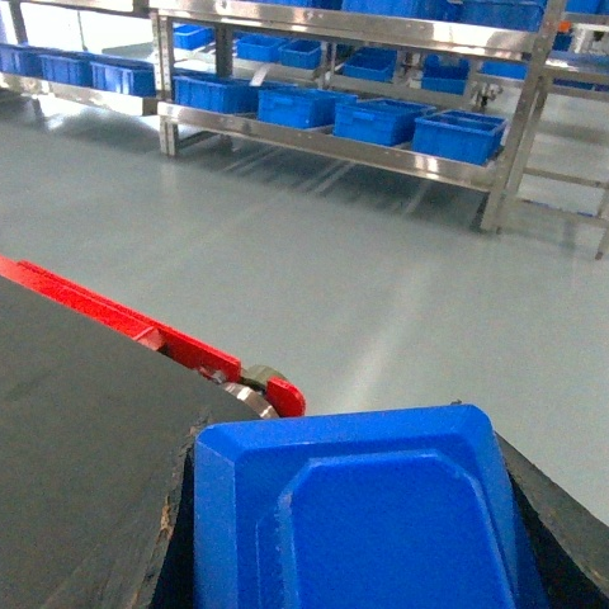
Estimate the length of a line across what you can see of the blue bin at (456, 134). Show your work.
Real span ≈ 39.5 cm
Edges: (416, 127), (498, 143)
Apparent span = √((498 − 416)² + (143 − 127)²) = 84 px
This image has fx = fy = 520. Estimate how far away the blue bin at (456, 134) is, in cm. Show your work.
Depth = focal length × real span / apparent span = 520 × 39.5 / 84 = 244.5 cm
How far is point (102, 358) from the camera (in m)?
0.48
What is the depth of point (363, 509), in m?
0.07
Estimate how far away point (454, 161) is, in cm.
239.7
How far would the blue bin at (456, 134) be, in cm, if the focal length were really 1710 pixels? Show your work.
Depth = focal length × real span / apparent span = 1710 × 39.5 / 84 = 804.1 cm
